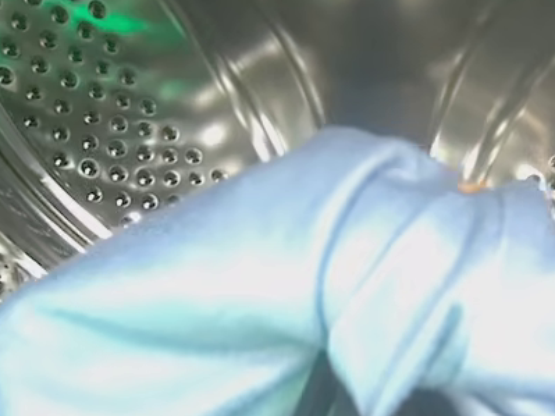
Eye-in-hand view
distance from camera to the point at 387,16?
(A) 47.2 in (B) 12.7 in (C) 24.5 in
(B)
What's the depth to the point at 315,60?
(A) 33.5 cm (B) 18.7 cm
(A)
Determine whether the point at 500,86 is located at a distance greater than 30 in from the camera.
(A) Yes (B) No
(B)
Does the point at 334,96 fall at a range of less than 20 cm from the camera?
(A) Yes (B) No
(B)
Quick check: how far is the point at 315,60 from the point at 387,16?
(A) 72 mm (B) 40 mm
(B)
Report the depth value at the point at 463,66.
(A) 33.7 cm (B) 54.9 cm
(A)
